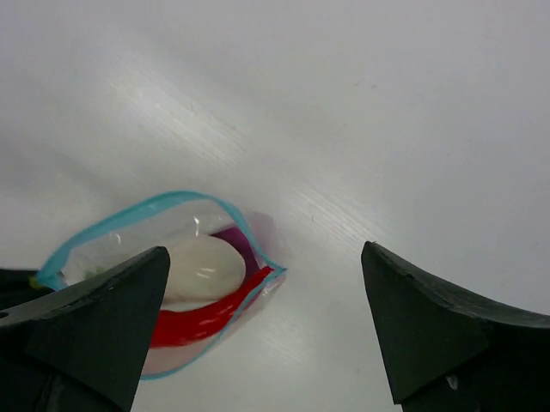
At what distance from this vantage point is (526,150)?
0.373m

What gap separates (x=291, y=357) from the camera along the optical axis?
0.374 metres

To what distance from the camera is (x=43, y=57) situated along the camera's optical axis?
0.331m

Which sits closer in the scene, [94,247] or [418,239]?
[94,247]

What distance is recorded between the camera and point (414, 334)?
0.094 meters

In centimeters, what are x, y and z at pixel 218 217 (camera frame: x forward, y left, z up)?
(35.6, 6.1, -1.0)

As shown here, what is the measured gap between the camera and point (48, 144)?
0.338 m

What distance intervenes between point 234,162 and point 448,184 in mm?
234

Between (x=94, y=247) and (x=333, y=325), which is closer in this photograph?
(x=94, y=247)

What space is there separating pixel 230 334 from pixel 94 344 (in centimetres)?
29.5

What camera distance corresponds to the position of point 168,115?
0.344 m

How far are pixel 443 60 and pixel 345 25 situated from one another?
11.1 centimetres

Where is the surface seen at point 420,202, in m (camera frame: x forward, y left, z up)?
(0.371, -0.158, 0.006)

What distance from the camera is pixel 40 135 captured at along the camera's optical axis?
0.336m

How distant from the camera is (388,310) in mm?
116

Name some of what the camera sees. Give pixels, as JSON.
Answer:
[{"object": "purple onion", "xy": [241, 245]}, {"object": "radish", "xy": [202, 270]}]

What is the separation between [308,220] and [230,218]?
3.22 inches
